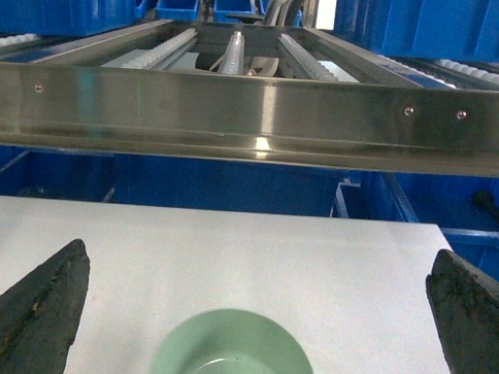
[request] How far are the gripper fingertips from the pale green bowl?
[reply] Approx. 0.284m.
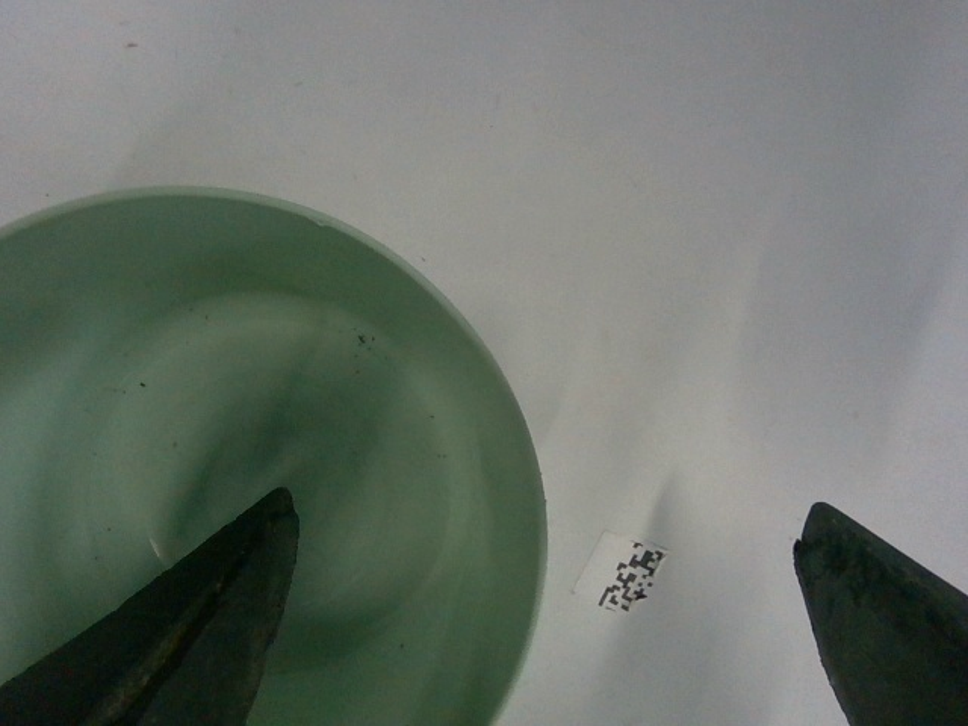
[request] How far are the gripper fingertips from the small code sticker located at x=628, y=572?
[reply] Approx. 0.059m.
